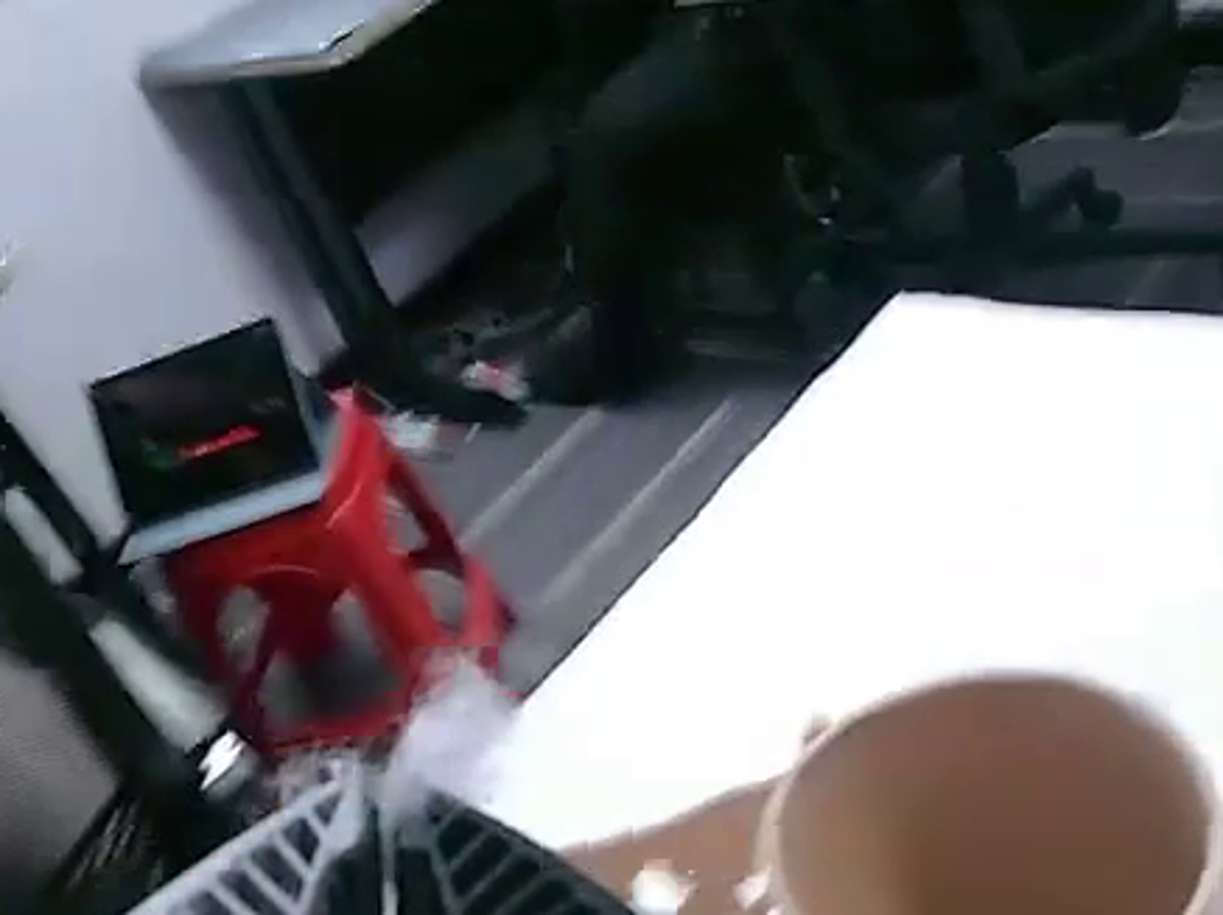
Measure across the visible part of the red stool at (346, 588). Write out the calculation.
Real size: about 34.6 cm
Endpoints: (220, 682), (443, 517)
Size in pixels = sqrt((443 - 220)^2 + (682 - 517)^2) = 277 px
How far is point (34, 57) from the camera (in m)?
1.791
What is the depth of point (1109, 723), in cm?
23.2
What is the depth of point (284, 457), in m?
1.338
